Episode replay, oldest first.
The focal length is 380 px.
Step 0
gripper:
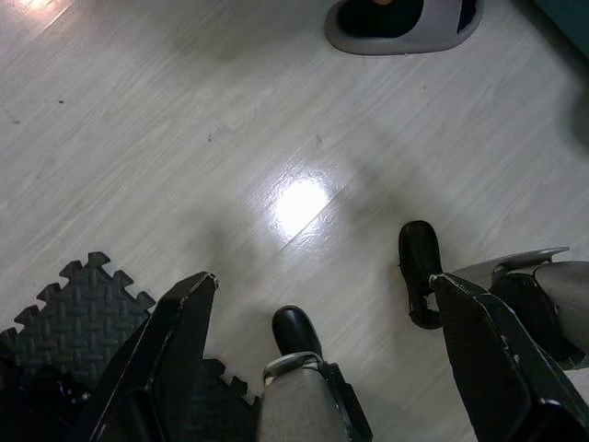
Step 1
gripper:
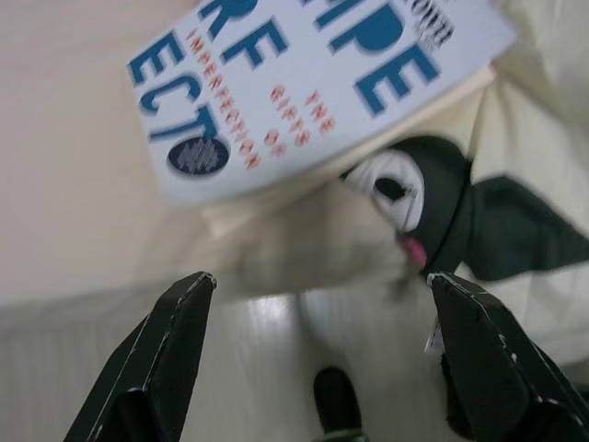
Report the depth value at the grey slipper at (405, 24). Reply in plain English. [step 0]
The range from the camera to the grey slipper at (405, 24) is 57.7 centimetres.
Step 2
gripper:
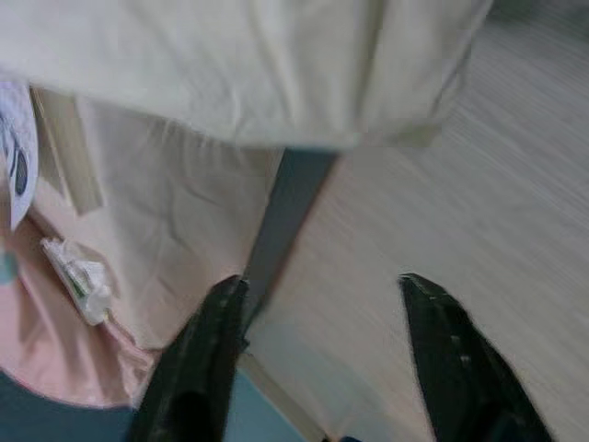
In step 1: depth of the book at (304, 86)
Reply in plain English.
Seen from the camera, the book at (304, 86) lies at a depth of 18.7 centimetres.
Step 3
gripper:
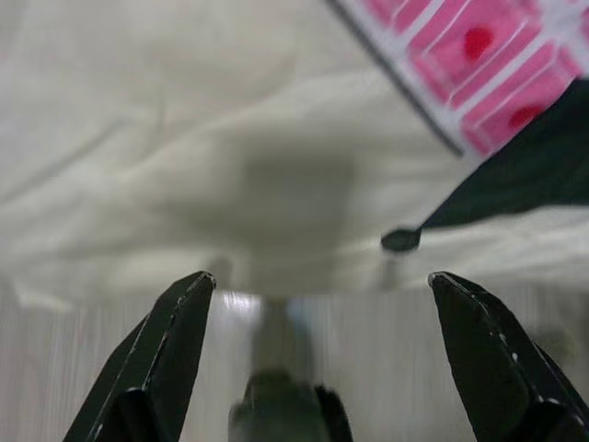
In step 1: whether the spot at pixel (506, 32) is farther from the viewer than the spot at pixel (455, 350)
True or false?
True.
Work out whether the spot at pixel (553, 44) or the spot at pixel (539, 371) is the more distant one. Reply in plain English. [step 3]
Of the spot at pixel (553, 44) and the spot at pixel (539, 371), the more distant from the viewpoint is the spot at pixel (553, 44).
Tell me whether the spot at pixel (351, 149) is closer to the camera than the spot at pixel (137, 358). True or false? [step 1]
False.
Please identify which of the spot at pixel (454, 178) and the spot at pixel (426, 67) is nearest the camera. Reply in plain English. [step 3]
Comparing how far the spot at pixel (454, 178) and the spot at pixel (426, 67) are from the camera, the nearer is the spot at pixel (426, 67).
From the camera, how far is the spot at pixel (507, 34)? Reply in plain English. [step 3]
The camera is separated from the spot at pixel (507, 34) by 12.3 centimetres.
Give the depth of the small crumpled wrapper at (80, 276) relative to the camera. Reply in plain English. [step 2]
From where the picture was taken, the small crumpled wrapper at (80, 276) is about 38.3 centimetres away.
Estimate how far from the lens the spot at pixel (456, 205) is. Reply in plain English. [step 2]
Judging by eye, the spot at pixel (456, 205) is 52.2 centimetres from the camera.
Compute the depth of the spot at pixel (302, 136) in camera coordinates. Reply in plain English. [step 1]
In camera coordinates, the spot at pixel (302, 136) has a depth of 18.8 centimetres.
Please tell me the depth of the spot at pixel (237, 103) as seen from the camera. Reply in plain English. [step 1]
The range from the camera to the spot at pixel (237, 103) is 18.9 centimetres.
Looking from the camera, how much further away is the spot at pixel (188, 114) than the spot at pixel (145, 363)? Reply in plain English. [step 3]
Depth-wise, the spot at pixel (188, 114) exceeds the spot at pixel (145, 363) by 7.4 centimetres.
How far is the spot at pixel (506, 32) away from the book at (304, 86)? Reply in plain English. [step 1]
The distance separating the spot at pixel (506, 32) and the book at (304, 86) is roughly 9.6 centimetres.
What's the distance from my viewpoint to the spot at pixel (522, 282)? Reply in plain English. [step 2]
The spot at pixel (522, 282) appears at a camera distance of 50.9 centimetres.
